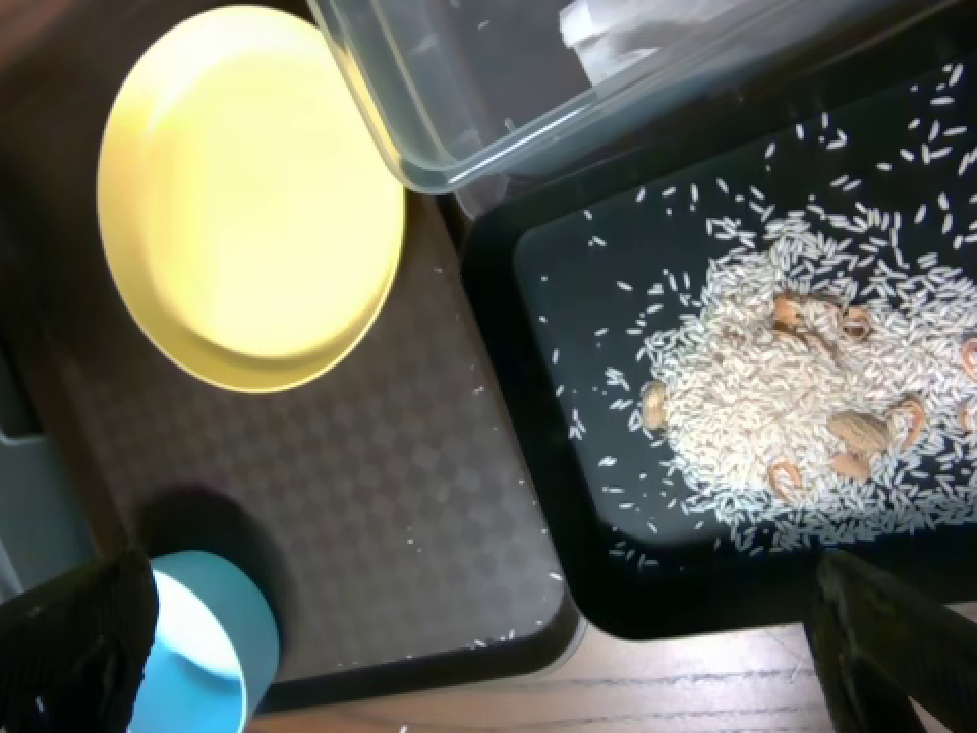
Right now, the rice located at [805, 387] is 0.215m from the gripper tips.
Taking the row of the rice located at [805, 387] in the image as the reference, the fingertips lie below it.
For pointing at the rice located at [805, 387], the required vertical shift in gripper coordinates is down.
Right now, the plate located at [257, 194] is 0.295m from the gripper tips.
